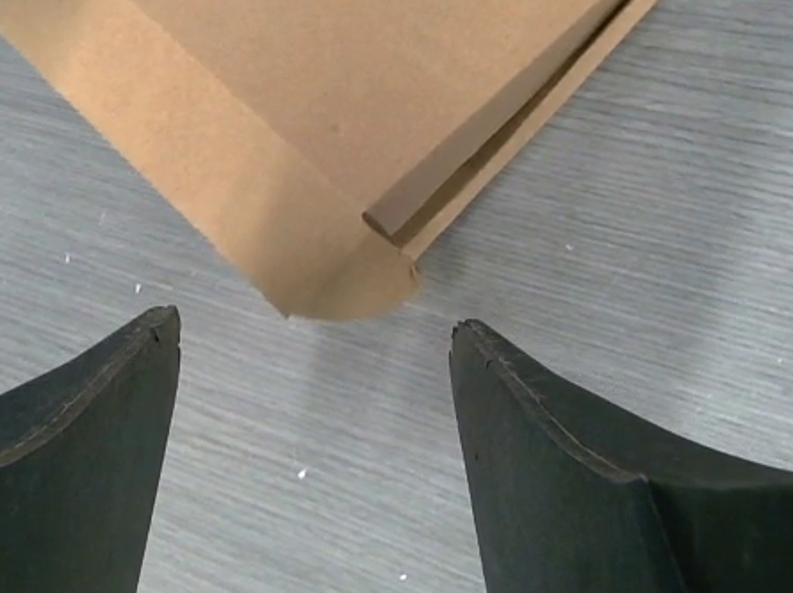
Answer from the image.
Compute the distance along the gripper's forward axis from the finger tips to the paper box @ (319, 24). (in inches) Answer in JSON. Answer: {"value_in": 2.9}
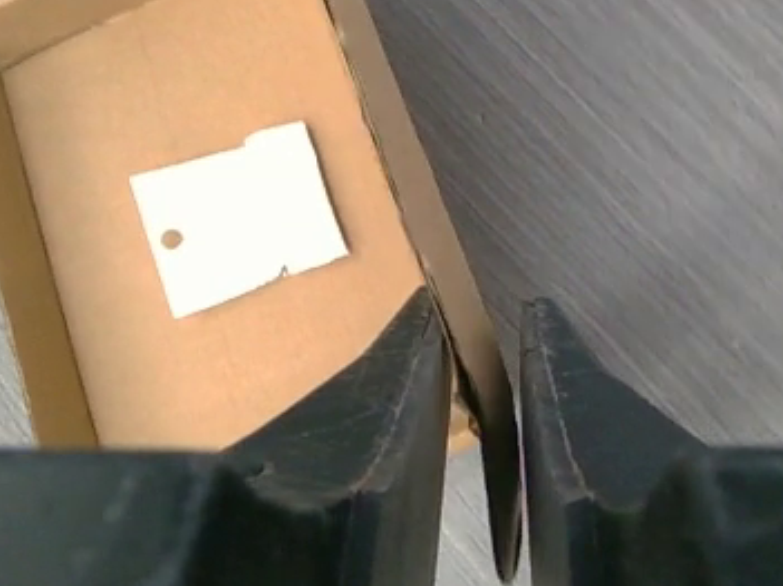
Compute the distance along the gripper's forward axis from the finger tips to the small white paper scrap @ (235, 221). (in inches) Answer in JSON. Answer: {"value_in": 4.4}
